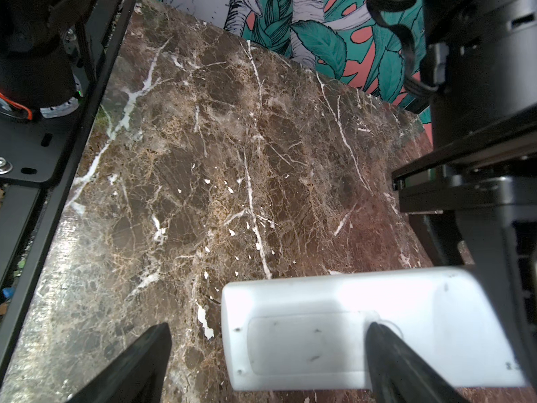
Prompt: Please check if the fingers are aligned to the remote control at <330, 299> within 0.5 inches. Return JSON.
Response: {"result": false}

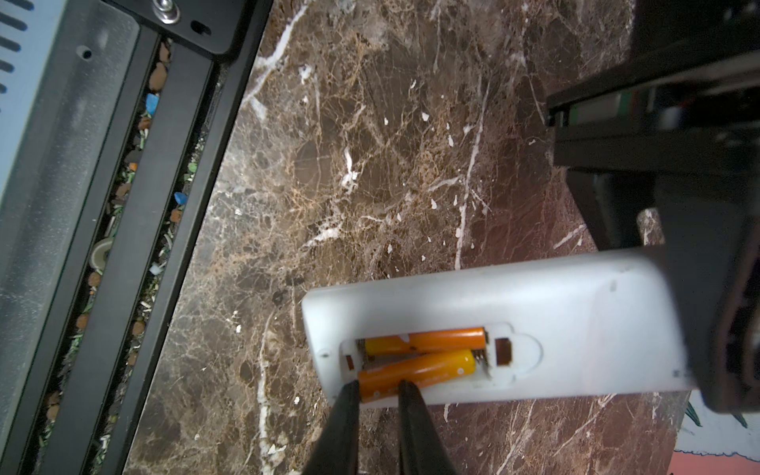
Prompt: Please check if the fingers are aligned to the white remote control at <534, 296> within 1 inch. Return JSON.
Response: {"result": false}

